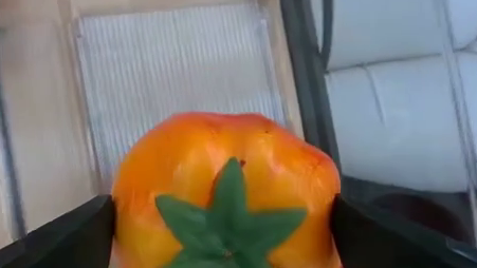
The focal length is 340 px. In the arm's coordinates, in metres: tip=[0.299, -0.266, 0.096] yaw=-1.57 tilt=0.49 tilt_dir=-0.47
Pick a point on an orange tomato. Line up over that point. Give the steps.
Orange tomato: pixel (225, 224)
Spot straight below the gripper: (223, 212)
Gap right in the picture ~ -0.005 m
Gap up in the picture ~ -0.002 m
Picture right, in the arm's axes = (cos(yaw), sin(yaw)) = (cos(-1.57), sin(-1.57)) = (0.001, -1.000)
Picture up, in the arm's axes = (-sin(yaw), cos(yaw)) = (1.000, 0.001)
Move = gap right * picture right + gap up * picture up = -0.005 * (0.001, -1.000) + (-0.002) * (1.000, 0.001) = (-0.002, 0.005) m
Goal = tip + move = (0.299, -0.266) + (-0.002, 0.005) = (0.297, -0.261) m
Length of the move = sqrt((-0.002)**2 + 0.005**2) = 0.005 m
Already lined up (within 0.02 m)? 0.005 < 0.02, so yes
